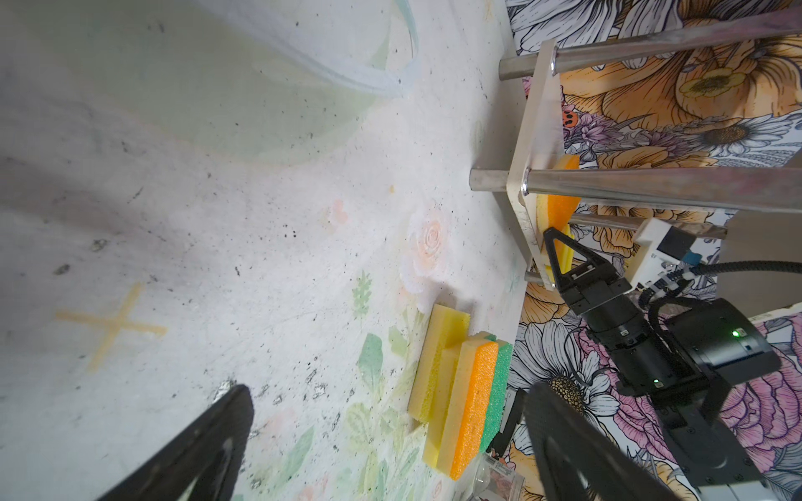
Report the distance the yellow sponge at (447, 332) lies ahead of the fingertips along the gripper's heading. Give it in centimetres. ~16.9 centimetres
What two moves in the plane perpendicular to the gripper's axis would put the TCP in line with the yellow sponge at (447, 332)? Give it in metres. 0.059 metres right, then 0.132 metres down
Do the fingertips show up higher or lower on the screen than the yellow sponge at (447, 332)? lower
